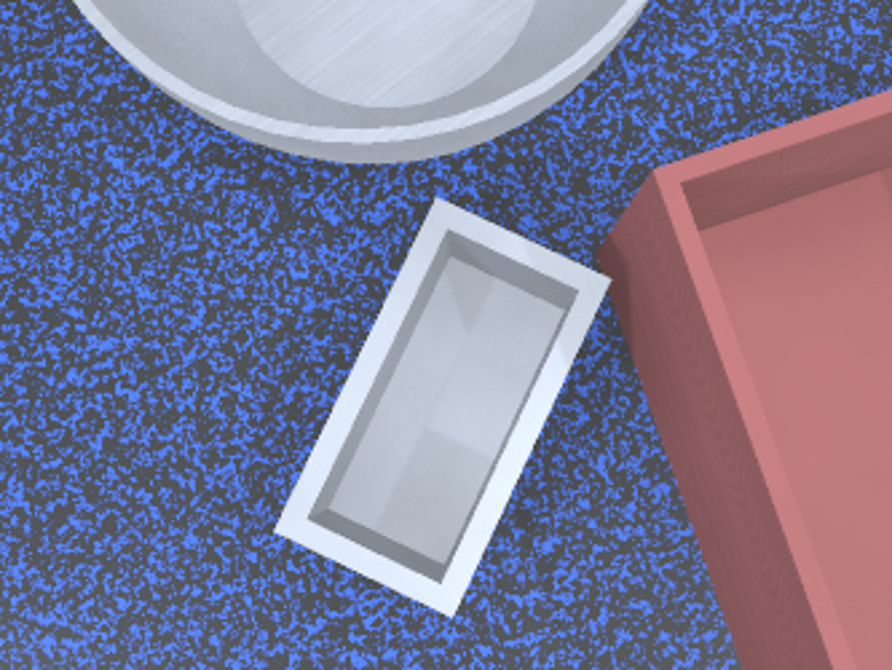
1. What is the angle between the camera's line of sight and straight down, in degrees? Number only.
7
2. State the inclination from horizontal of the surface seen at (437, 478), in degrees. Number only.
0
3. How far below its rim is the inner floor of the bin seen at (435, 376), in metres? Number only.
0.039
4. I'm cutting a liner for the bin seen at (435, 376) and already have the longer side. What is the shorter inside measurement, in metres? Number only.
0.041
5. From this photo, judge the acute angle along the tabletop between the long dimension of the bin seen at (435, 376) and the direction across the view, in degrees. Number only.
64
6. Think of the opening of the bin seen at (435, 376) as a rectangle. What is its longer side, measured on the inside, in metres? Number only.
0.091
